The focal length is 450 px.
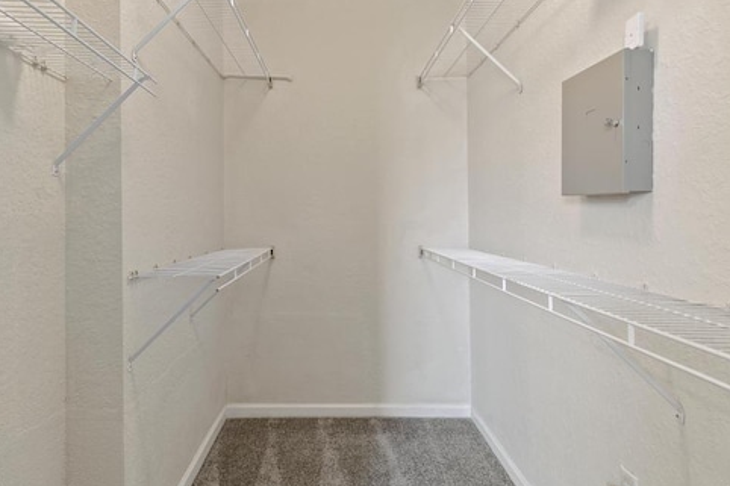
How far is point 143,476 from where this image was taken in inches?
57.3

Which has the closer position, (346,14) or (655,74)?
(655,74)

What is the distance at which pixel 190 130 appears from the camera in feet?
6.16

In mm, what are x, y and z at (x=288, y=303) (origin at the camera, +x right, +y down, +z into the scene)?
(-434, 336, 2531)

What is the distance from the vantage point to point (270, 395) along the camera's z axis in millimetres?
2546

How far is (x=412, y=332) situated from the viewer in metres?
2.56

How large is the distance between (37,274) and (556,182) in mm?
1572

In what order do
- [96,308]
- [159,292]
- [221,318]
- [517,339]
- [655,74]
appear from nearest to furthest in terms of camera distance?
[655,74] < [96,308] < [159,292] < [517,339] < [221,318]

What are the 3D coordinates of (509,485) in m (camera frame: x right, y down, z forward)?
(0.59, 1.00, 1.95)

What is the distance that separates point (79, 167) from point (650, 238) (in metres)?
1.50

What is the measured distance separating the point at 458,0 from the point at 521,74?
972 mm

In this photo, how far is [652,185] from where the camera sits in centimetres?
105

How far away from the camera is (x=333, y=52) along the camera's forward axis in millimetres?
2452

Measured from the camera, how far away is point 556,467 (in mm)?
1588

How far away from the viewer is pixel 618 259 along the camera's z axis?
3.90 ft

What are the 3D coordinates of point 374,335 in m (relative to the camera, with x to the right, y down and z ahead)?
(0.05, 0.51, 2.56)

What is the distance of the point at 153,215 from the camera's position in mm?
1501

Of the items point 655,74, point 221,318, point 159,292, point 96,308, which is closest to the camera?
point 655,74

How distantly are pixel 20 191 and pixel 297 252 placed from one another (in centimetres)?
153

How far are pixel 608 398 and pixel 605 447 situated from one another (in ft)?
0.46

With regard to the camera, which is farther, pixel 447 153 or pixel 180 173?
pixel 447 153

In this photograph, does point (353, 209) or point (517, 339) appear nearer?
point (517, 339)

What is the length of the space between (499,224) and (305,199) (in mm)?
1047
